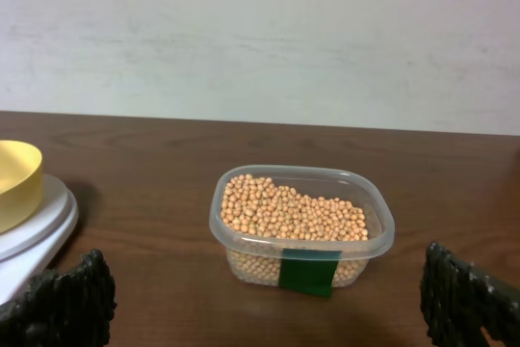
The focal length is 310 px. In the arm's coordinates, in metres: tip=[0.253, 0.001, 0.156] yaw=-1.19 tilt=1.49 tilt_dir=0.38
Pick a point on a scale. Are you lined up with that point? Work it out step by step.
Scale: at (22, 236)
Spot straight below the gripper: below the picture
Offset right in the picture ≈ -0.209 m
Offset up in the picture ≈ 0.146 m
Picture right, in the arm's axes = (cos(yaw), sin(yaw)) = (cos(-1.19), sin(-1.19)) = (0.372, -0.928)
Picture up, in the arm's axes = (-sin(yaw), cos(yaw)) = (0.928, 0.372)
Move = offset right * picture right + offset up * picture up = -0.209 * (0.372, -0.928) + 0.146 * (0.928, 0.372) = (0.058, 0.248) m
Goal = tip + move = (0.253, 0.001) + (0.058, 0.248) = (0.311, 0.249) m
Length of the move = sqrt(0.058^2 + 0.248^2) = 0.255 m
Lined up (within 0.02 m)? 0.255 >= 0.02, so no
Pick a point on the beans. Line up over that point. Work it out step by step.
Beans: at (292, 208)
Spot straight below the gripper: below the picture
Offset right in the picture ≈ 0.034 m
Offset up in the picture ≈ 0.185 m
Picture right, in the arm's axes = (cos(yaw), sin(yaw)) = (cos(-1.19), sin(-1.19)) = (0.372, -0.928)
Picture up, in the arm's axes = (-sin(yaw), cos(yaw)) = (0.928, 0.372)
Move = offset right * picture right + offset up * picture up = 0.034 * (0.372, -0.928) + 0.185 * (0.928, 0.372) = (0.184, 0.037) m
Goal = tip + move = (0.253, 0.001) + (0.184, 0.037) = (0.437, 0.038) m
Length of the move = sqrt(0.184^2 + 0.037^2) = 0.188 m
Lined up already (within 0.02 m)? 0.188 >= 0.02, so no
